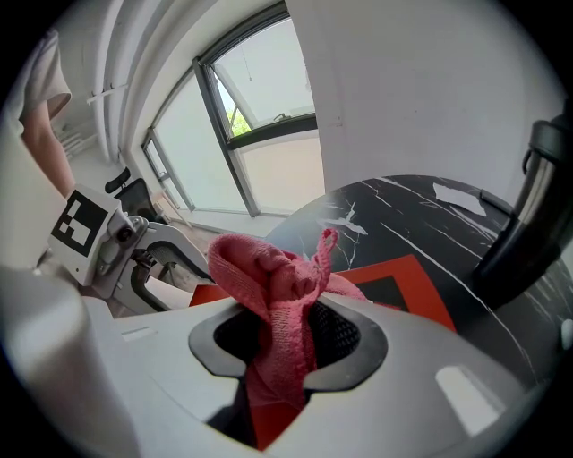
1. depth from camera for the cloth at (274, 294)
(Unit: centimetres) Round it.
Looks like 8 centimetres.
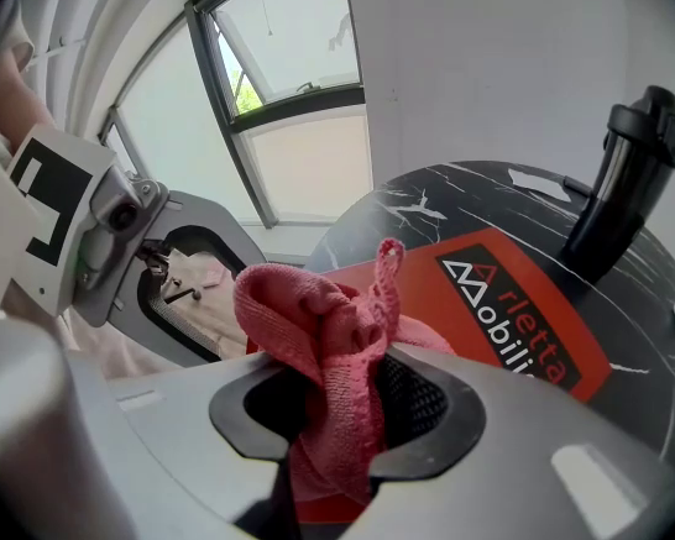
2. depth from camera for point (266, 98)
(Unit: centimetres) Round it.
Looks like 97 centimetres.
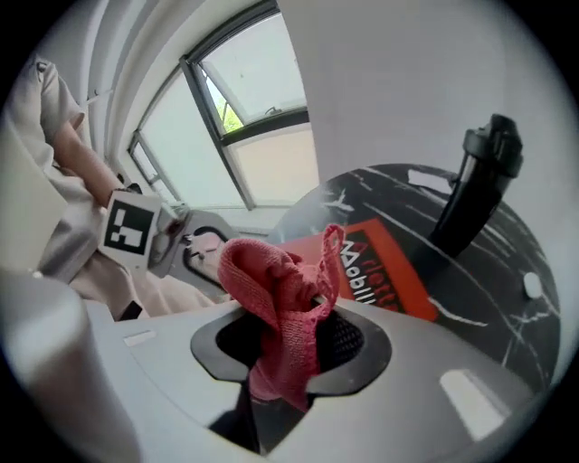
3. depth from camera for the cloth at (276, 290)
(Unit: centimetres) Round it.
Looks like 9 centimetres.
